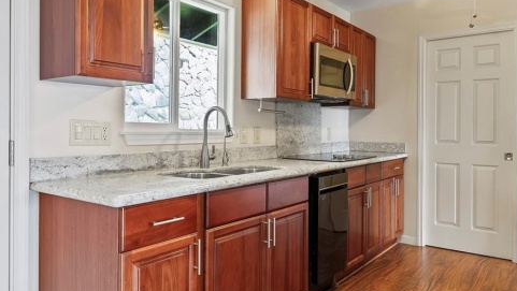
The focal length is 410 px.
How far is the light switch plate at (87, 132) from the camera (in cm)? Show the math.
Edge pixels: (69, 132), (111, 132)
Actual size ~ 20.5 cm
Size in pixels = 111 - 69 = 42 px
Distance from the camera = focal length * actual size / size in pixels = 410 * 20.5 / 42 = 200.1 cm
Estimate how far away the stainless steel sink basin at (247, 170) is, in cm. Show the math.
Edge pixels: (218, 172), (277, 168)
Actual size ~ 36.5 cm
Size in pixels = sqrt((277 - 218)**2 + (172 - 168)**2) = 59 px
Distance from the camera = focal length * actual size / size in pixels = 410 * 36.5 / 59 = 253.6 cm
